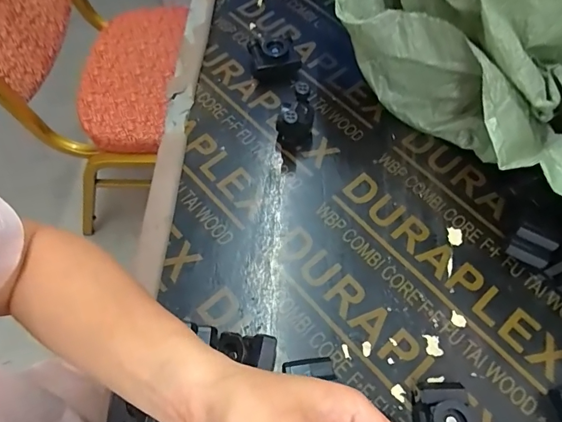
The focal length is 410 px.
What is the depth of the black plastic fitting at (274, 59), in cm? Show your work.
Endpoints: (250, 60), (301, 60)
Actual size ≈ 6.2 cm
Size in pixels = 301 − 250 = 51 px
Distance = focal length × actual size / size in pixels = 410 × 6.2 / 51 = 49.8 cm
